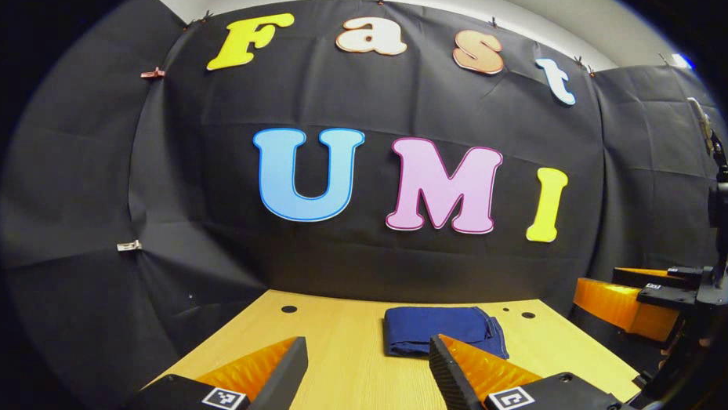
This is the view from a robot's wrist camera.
Does pixel 401,357 or pixel 539,289 sit farther from the camera? pixel 539,289
What's the camera's distance to pixel 530,183? 72.4 centimeters
Compare the depth of pixel 415,345 and pixel 302,259; which is closer to the camera? pixel 415,345
Has pixel 355,270 got more than 100 centimeters of space between it and the camera? Answer yes or no. no
What's the camera's distance to pixel 403,325? 60.6 centimeters
dist pixel 302,259 to pixel 355,270? 17.7 centimeters
